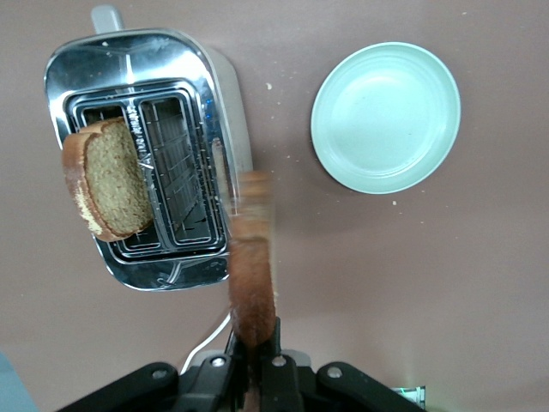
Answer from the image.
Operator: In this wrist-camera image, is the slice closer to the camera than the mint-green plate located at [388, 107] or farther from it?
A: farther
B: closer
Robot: B
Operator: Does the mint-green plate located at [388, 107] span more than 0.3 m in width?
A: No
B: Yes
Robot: A
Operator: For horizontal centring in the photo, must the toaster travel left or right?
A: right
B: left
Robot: A
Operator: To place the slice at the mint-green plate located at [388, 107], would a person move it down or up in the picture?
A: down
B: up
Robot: B
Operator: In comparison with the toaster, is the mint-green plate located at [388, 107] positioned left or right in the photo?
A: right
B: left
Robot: A
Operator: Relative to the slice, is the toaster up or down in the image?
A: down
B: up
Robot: B
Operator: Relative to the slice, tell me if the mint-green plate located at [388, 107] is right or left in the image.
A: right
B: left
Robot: A
